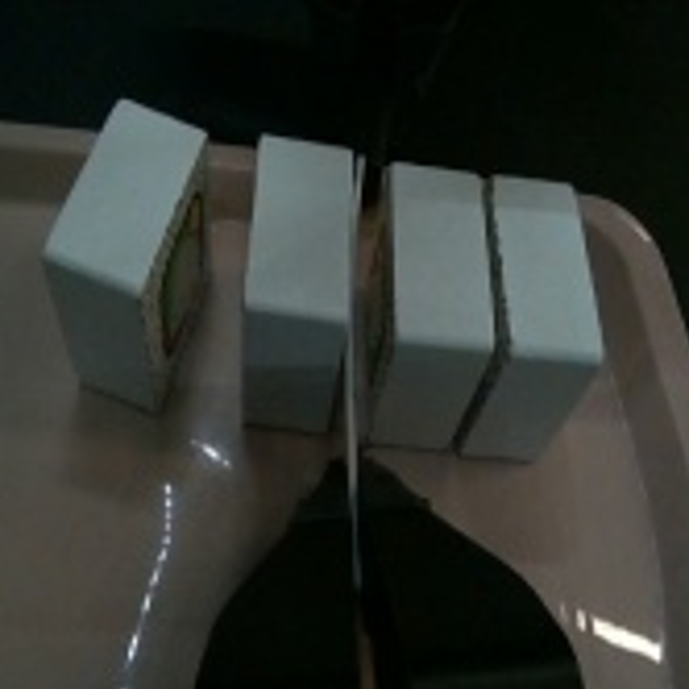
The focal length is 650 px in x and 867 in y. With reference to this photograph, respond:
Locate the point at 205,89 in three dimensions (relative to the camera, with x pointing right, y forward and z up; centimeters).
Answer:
(-4.3, 20.7, 6.0)

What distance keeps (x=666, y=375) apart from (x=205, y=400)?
0.121 meters

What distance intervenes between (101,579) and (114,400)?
0.112ft

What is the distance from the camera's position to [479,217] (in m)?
0.149

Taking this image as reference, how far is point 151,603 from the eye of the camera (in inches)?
5.60

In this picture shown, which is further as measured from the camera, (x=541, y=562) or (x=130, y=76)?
(x=130, y=76)

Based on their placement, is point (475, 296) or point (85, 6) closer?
point (475, 296)

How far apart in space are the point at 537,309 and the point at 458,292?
0.017 m

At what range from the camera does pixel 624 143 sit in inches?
8.84

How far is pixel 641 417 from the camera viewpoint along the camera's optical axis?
17.6cm

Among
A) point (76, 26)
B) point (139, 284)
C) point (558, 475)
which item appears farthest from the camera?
point (76, 26)

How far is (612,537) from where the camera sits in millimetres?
164

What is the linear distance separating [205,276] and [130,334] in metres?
0.036

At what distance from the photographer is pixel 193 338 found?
17.1 cm

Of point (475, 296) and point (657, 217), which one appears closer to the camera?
point (475, 296)

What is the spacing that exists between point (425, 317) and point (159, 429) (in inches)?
2.73

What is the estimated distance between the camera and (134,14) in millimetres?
215

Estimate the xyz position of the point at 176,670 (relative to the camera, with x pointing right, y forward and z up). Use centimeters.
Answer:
(-3.6, 13.7, -5.3)

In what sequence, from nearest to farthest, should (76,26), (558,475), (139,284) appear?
(139,284) < (558,475) < (76,26)

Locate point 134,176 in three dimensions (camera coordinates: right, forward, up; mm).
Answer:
(-45, 141, 27)

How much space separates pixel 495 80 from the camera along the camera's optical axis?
22.7cm

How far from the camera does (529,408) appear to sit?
149mm
